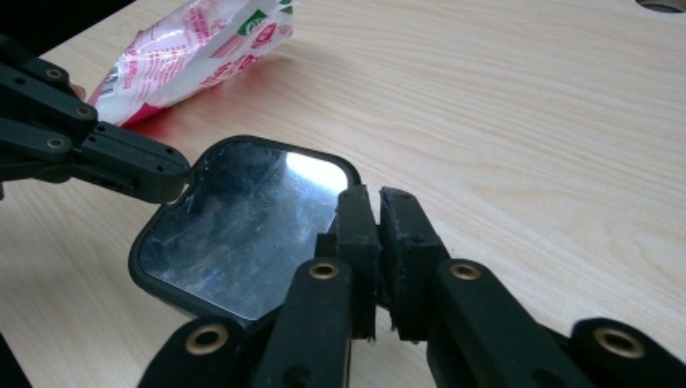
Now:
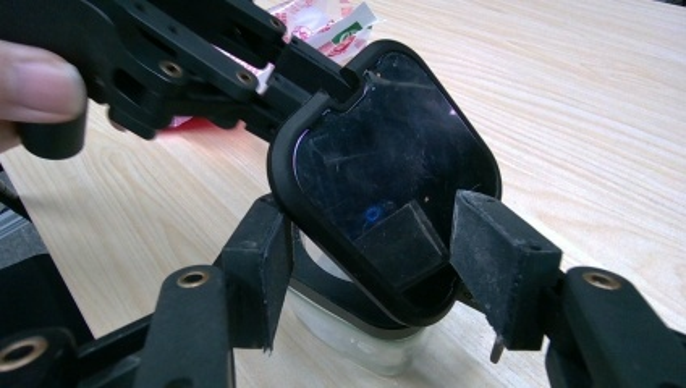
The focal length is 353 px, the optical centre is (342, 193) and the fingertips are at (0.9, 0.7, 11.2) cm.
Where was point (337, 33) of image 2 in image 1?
[241, 24]
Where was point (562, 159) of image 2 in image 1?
[496, 126]
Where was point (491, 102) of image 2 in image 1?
[425, 75]
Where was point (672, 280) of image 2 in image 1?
[601, 238]
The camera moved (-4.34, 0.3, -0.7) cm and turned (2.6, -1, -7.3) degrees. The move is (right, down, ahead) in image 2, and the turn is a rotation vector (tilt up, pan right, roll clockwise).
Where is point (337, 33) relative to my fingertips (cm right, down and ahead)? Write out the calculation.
Match in image 1: (241, 24)
Lens distortion: small
With the camera's turn undone = (241, 24) rotated by (-2.6, 1, 7.3) degrees = (270, 33)
Disparity in x = 270 - 337 = -67 px
Pixels from centre = 270 - 342 = -72 px
Depth = (focal length * move right - pixels from centre * move ahead) / disparity = (353 * (-4.34) - (-72) * (-0.7)) / (-67) = (-1532.02 - 50.4) / (-67) = -1582.42 / (-67) = 23.6 cm
Right of the camera = (x - centre x) * depth / focal length = (337 - 342) * 23.6 / 353 = -0.3 cm
Down from the camera = (y - centre y) * depth / focal length = (33 - 193) * 23.6 / 353 = -10.7 cm
From the fingertips = (right, down, depth) - fingertips = (-0.3, -10.7, 23.6) - (0.9, 0.7, 11.2) = (-1.2, -11.4, 12.4) cm
Between the fingers? no
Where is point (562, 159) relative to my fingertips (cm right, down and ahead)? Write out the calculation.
Match in image 1: (496, 126)
Lens distortion: small
With the camera's turn undone = (496, 126) rotated by (-2.6, 1, 7.3) degrees = (509, 162)
Disparity in x = 509 - 562 = -53 px
Pixels from centre = 509 - 342 = 167 px
Depth = (focal length * move right - pixels from centre * move ahead) / disparity = (353 * (-4.34) - 167 * (-0.7)) / (-53) = (-1532.02 - (-116.9)) / (-53) = -1415.12 / (-53) = 26.7 cm
Right of the camera = (x - centre x) * depth / focal length = (562 - 342) * 26.7 / 353 = 16.6 cm
Down from the camera = (y - centre y) * depth / focal length = (159 - 193) * 26.7 / 353 = -2.6 cm
From the fingertips = (right, down, depth) - fingertips = (16.6, -2.6, 26.7) - (0.9, 0.7, 11.2) = (15.7, -3.3, 15.5) cm
Between the fingers? no
